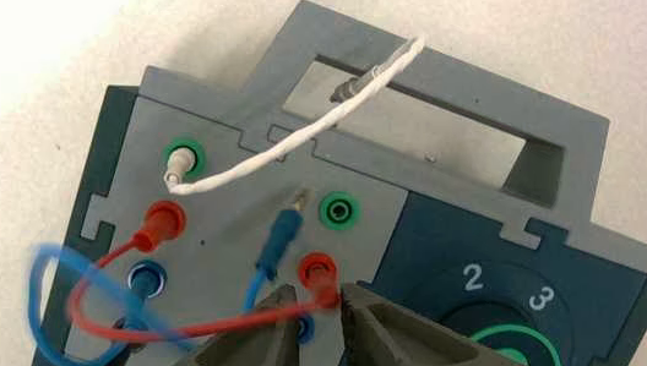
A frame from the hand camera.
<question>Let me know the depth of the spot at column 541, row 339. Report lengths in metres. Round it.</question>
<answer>About 0.18 metres.</answer>
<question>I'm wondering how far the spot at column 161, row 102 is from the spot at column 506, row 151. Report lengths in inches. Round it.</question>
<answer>Around 7 inches, point to point.</answer>
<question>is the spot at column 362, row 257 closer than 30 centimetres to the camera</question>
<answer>yes</answer>
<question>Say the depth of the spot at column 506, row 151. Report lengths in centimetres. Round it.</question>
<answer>Roughly 29 centimetres from the viewpoint.</answer>
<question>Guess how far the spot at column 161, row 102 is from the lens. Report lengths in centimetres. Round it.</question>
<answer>Maybe 18 centimetres.</answer>
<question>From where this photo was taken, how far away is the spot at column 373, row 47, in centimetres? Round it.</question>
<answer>I'd say 18 centimetres.</answer>
